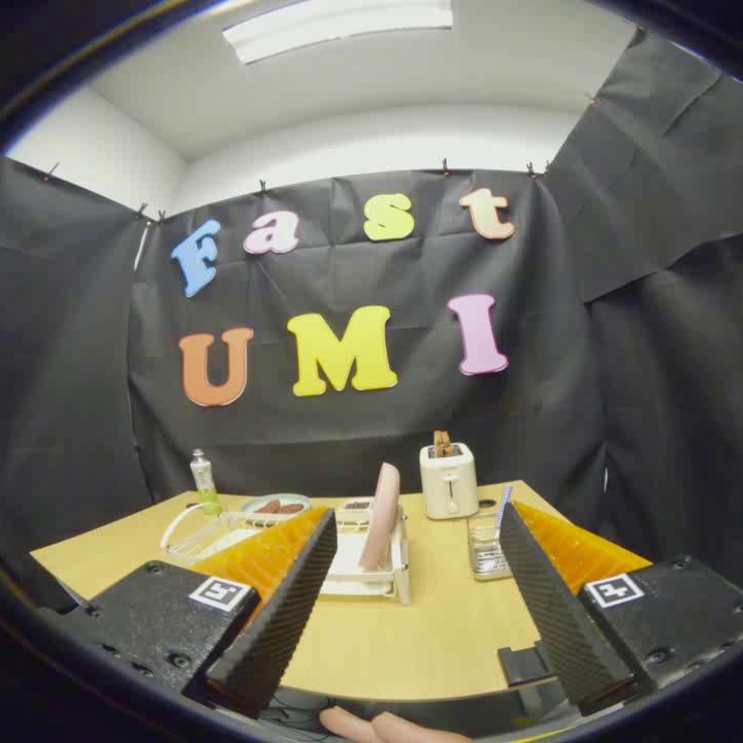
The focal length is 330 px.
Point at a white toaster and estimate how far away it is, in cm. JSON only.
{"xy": [445, 471], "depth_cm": 72.3}
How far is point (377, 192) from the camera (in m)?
1.13
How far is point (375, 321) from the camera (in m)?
1.10
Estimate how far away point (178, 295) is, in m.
1.03
